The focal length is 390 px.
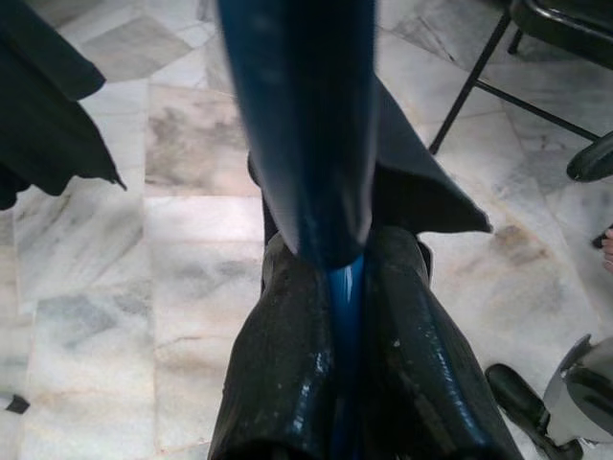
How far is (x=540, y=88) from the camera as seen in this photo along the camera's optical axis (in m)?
0.99

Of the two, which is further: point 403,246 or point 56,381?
point 56,381

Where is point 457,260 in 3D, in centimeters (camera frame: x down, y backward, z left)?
(7.0, -83.6, -32.0)

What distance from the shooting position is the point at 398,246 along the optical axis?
7.6 centimetres

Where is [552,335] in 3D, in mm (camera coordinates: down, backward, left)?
(214, -761, -480)

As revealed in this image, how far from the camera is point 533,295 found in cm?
79.6

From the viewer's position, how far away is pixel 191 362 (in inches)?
30.56

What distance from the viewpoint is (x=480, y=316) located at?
2.578ft

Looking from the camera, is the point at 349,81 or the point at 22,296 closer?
the point at 349,81

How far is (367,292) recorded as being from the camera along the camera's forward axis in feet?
0.23

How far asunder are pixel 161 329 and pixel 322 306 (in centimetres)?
83.2

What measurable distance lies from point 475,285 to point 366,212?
827 millimetres

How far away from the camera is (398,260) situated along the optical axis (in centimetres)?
7.1

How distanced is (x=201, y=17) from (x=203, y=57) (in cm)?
17.7

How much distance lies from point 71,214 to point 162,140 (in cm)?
28.8

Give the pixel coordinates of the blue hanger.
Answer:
[316,145]

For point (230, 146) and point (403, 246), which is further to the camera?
point (230, 146)

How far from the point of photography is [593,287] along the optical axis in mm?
795
